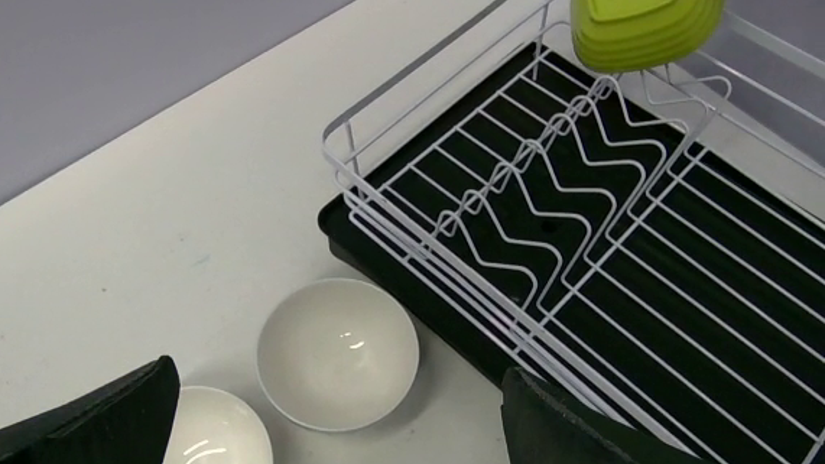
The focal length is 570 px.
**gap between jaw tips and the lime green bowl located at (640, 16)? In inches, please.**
Looks like 14.7 in.

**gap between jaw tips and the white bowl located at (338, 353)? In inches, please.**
Looks like 11.9 in.

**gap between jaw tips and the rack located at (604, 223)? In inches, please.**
Looks like 14.2 in.

